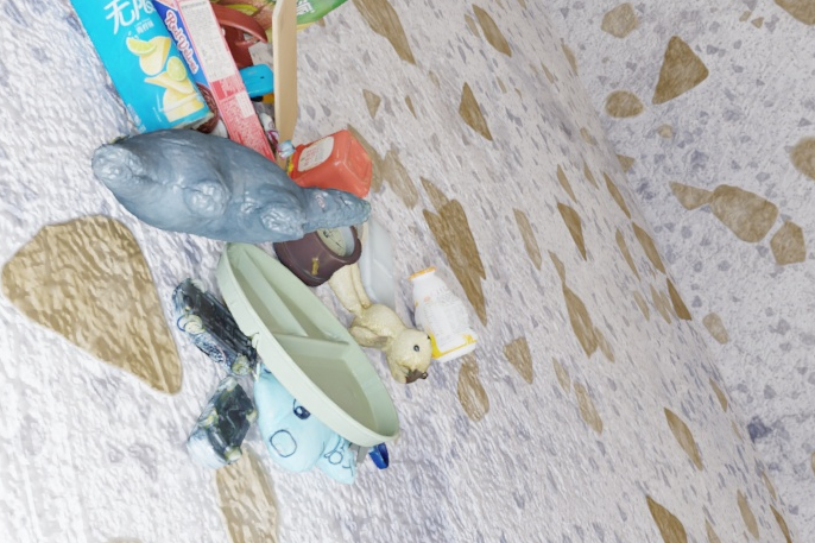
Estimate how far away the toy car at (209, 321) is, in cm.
92.6
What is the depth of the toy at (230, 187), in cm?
94.4
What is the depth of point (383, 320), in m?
1.128
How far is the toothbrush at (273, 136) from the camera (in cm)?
107.3
